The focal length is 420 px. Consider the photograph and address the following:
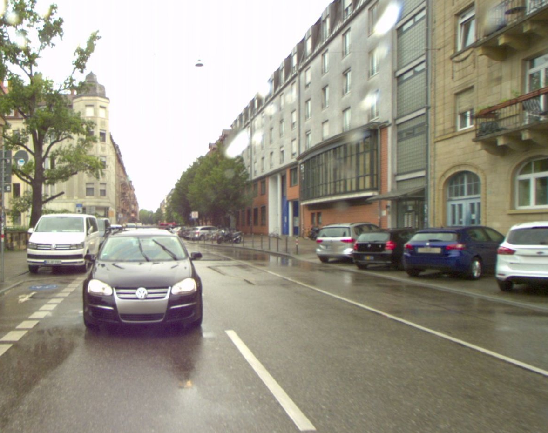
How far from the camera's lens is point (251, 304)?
358 inches

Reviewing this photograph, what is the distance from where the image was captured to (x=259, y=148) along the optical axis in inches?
2218

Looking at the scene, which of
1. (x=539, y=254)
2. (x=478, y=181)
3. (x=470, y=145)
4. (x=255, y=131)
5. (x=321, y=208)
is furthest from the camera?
(x=255, y=131)

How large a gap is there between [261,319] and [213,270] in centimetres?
755

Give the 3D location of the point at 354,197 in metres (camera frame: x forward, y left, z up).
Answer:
(30.66, -4.65, 1.17)

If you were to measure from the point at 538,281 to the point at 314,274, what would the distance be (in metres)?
6.25

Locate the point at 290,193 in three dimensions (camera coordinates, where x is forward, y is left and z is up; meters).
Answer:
(44.78, -1.02, 2.22)

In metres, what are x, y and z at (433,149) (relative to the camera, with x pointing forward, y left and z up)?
(24.51, -7.26, 3.27)

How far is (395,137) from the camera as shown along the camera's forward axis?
27.9 meters

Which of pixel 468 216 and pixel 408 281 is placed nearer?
pixel 408 281

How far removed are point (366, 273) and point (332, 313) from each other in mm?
7789

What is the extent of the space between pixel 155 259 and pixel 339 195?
85.1 feet

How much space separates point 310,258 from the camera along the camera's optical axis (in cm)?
2202

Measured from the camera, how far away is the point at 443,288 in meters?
12.9

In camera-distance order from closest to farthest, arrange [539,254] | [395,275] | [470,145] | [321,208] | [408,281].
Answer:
1. [539,254]
2. [408,281]
3. [395,275]
4. [470,145]
5. [321,208]

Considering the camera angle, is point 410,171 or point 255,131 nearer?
point 410,171

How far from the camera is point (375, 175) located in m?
29.1

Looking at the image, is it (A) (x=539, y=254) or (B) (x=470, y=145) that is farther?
(B) (x=470, y=145)

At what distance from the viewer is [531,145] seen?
18728 millimetres

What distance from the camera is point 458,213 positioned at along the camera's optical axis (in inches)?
917

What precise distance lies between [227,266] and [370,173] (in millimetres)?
14856

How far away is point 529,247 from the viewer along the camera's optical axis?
35.9 ft

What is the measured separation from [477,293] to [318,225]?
1019 inches
